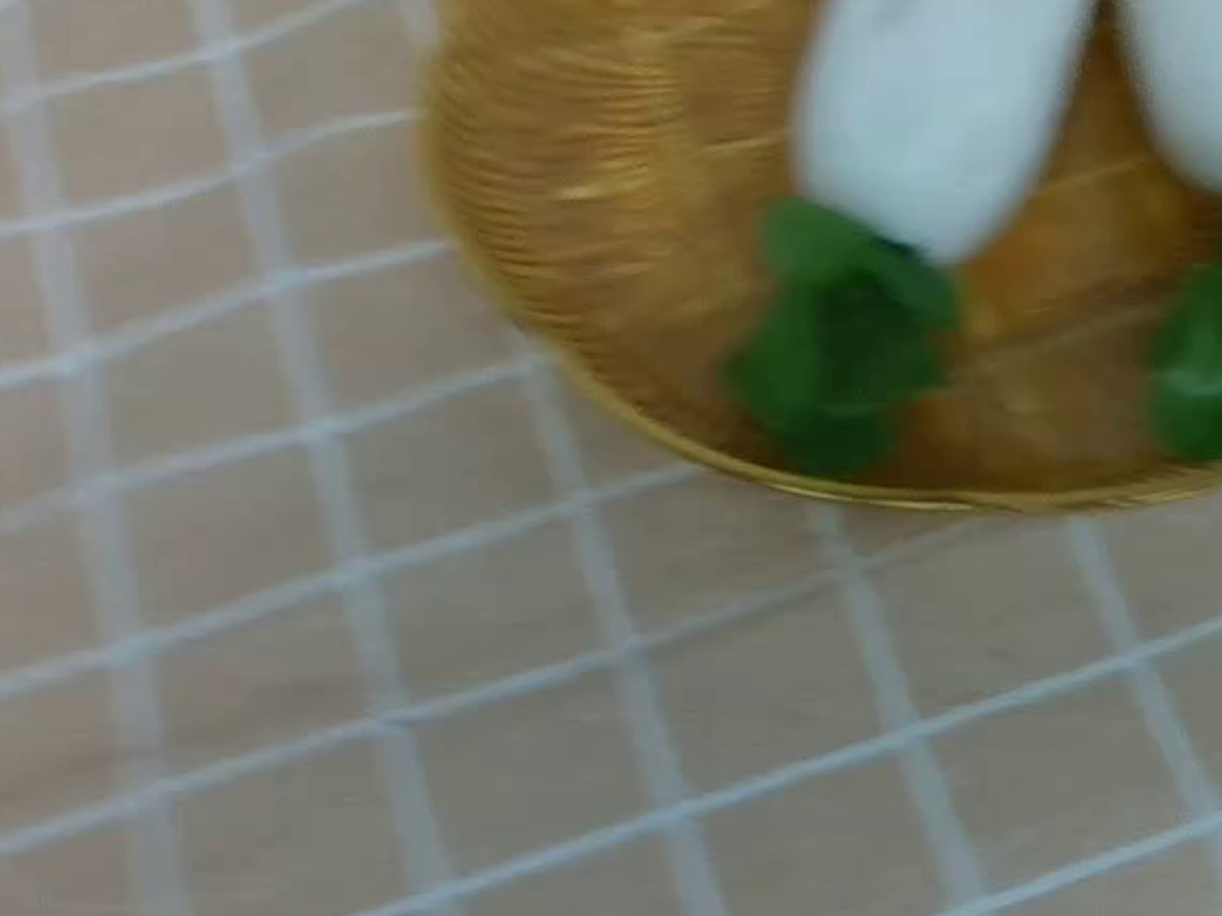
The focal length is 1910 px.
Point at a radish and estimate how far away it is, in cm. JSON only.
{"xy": [955, 15], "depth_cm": 38.5}
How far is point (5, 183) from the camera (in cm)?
45.0
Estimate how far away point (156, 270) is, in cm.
43.6
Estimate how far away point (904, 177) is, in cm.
38.3
